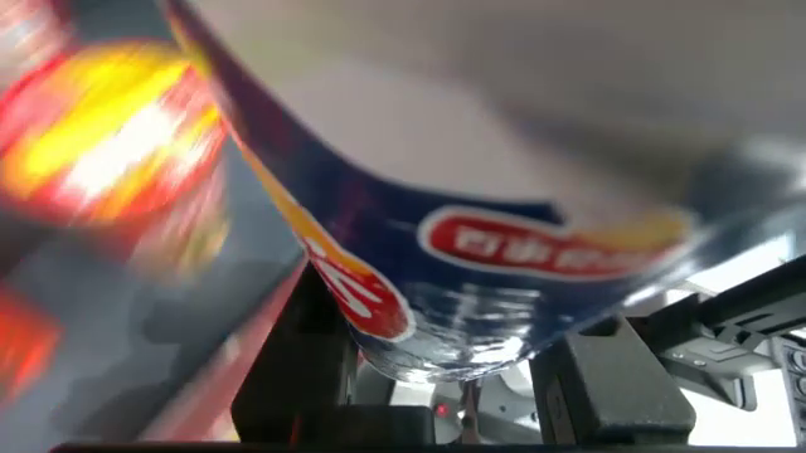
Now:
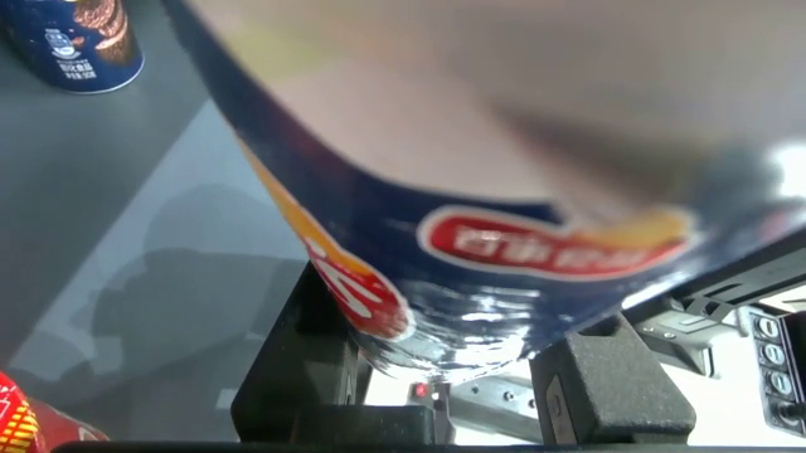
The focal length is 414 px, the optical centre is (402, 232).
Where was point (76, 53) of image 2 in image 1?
out of view
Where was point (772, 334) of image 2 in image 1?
out of view
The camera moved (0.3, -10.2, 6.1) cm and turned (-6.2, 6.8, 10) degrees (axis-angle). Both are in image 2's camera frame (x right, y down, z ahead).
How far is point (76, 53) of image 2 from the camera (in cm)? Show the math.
Match in image 1: out of view, so can't triangulate
Estimated depth ~ 24.6 cm
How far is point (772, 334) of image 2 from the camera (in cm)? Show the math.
Match in image 1: out of view, so can't triangulate
Estimated depth ~ 44.5 cm
